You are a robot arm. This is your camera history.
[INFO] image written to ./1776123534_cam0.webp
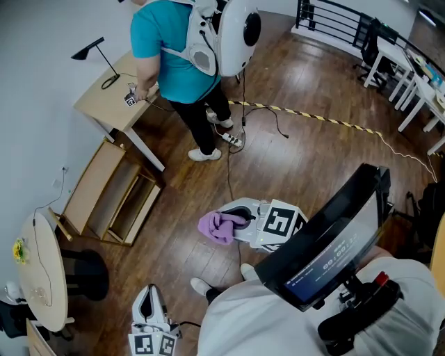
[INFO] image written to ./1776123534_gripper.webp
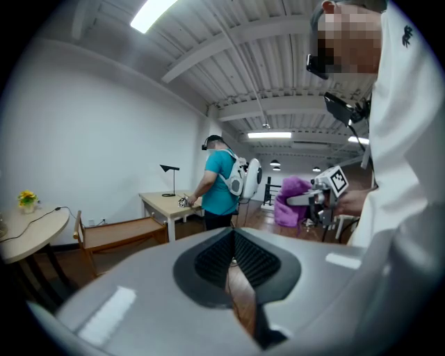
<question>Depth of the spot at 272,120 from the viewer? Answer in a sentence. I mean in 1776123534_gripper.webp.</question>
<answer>The spot at 272,120 lies at roughly 265 cm from the camera.</answer>
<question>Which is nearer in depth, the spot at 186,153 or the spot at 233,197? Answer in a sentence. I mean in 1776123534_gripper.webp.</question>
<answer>Between the spot at 186,153 and the spot at 233,197, the one that comes first in depth is the spot at 233,197.</answer>
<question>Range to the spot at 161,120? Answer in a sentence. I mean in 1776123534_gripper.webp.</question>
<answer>The distance between the lens and the spot at 161,120 is 141 cm.</answer>
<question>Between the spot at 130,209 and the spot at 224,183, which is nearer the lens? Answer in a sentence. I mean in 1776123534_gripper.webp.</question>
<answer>Between the spot at 224,183 and the spot at 130,209, the lens is nearest to the spot at 224,183.</answer>
